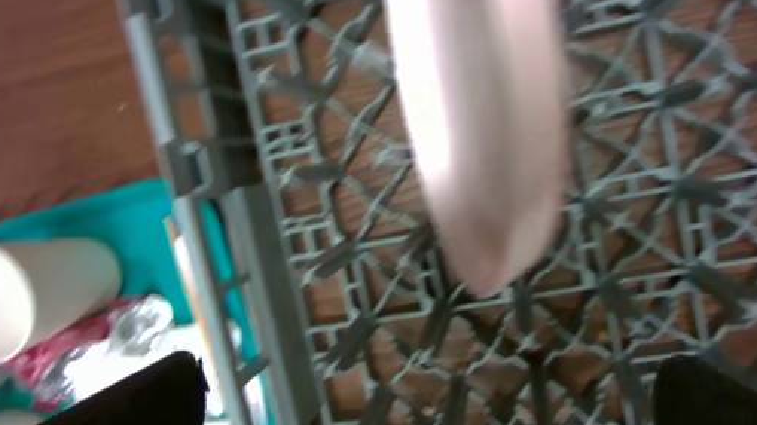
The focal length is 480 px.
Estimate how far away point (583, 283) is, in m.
0.309
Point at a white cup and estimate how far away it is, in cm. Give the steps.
Pixel: (31, 284)
Edge pixels: (37, 242), (40, 340)
Span in the image = sqrt((40 - 37)**2 + (340 - 242)**2) = 98 px
Actual span ~ 6.3 cm
Depth = focal length * actual span / span in the image = 480 * 6.3 / 98 = 30.9 cm
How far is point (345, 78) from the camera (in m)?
0.327
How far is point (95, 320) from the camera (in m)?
0.340
